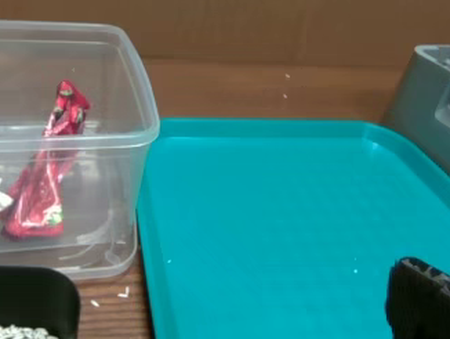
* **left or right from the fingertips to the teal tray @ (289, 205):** right
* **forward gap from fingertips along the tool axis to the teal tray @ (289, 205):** 24 centimeters
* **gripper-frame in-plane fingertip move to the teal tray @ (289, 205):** 10 centimeters right, 16 centimeters down
